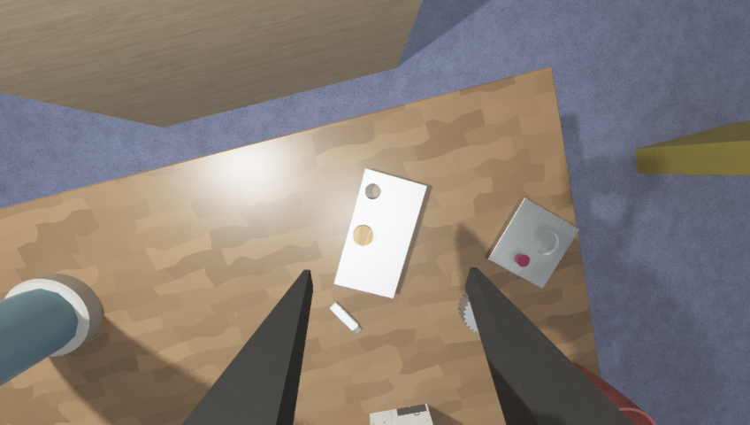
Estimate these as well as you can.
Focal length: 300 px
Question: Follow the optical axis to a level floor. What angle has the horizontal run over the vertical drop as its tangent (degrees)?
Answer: 9 degrees

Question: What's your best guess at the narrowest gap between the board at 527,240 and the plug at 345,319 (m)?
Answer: 0.17 meters

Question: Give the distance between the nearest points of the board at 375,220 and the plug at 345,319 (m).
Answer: 0.03 meters

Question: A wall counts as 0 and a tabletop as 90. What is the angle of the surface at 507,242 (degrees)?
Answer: 90 degrees

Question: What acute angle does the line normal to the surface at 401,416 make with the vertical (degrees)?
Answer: 90 degrees

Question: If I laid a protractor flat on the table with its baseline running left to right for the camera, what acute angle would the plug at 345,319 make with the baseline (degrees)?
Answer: 48 degrees

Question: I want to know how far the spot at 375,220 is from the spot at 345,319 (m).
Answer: 0.13 meters

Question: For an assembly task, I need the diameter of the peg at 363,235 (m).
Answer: 0.02 meters

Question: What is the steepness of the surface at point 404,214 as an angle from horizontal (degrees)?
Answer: 0 degrees

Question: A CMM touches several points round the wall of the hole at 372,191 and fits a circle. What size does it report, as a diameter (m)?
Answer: 0.02 meters

